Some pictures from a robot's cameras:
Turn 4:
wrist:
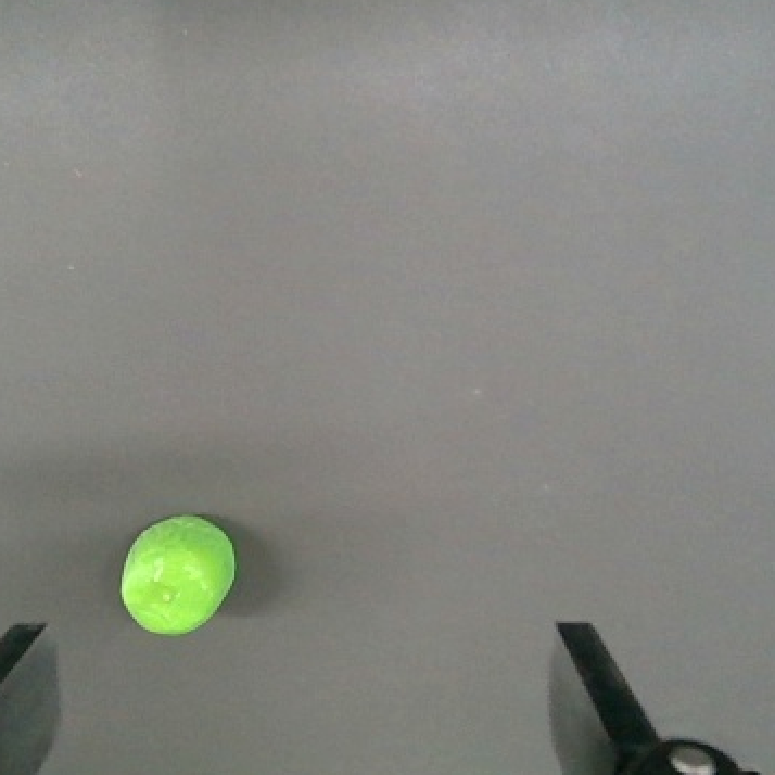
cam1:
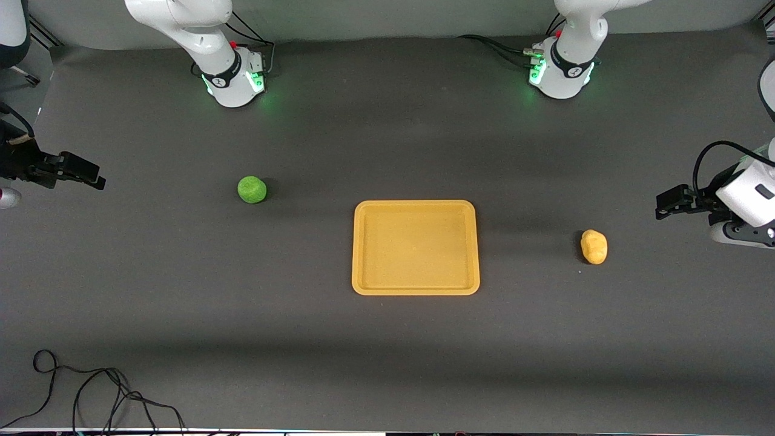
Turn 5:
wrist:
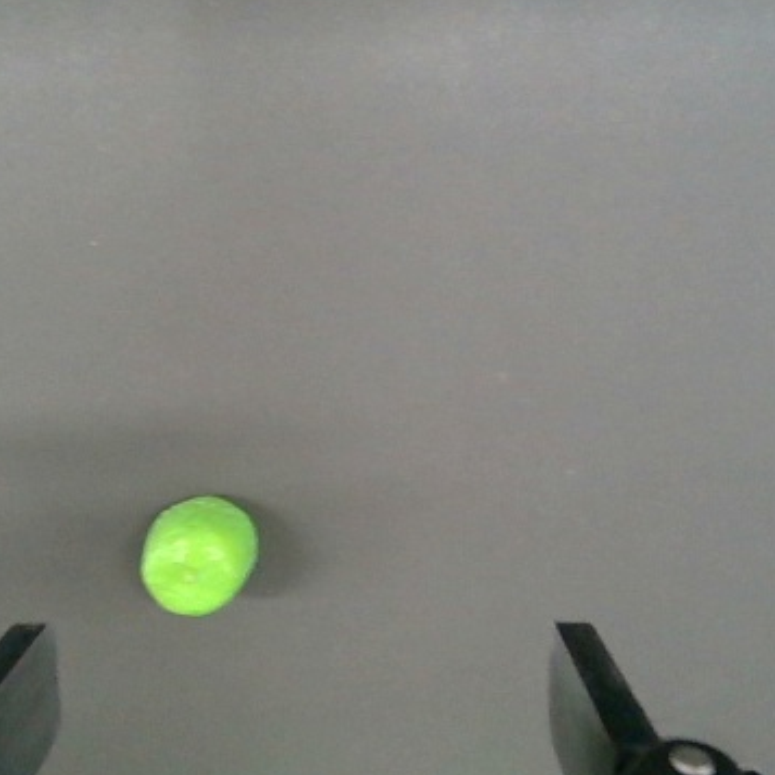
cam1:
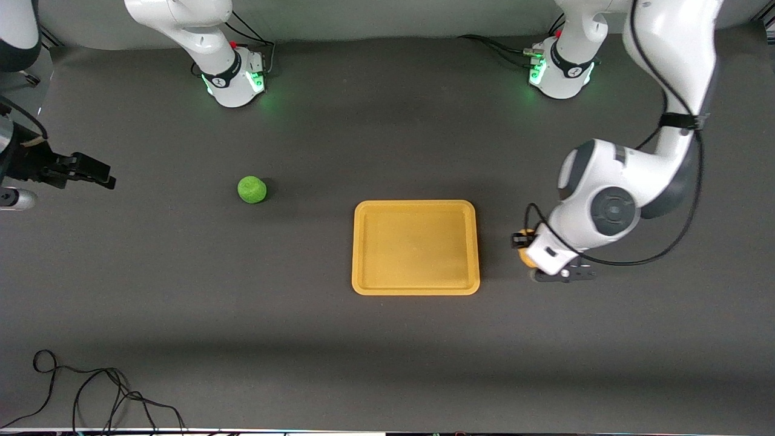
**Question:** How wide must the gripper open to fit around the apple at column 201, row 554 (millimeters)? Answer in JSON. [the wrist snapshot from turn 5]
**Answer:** {"answer_mm": 79}

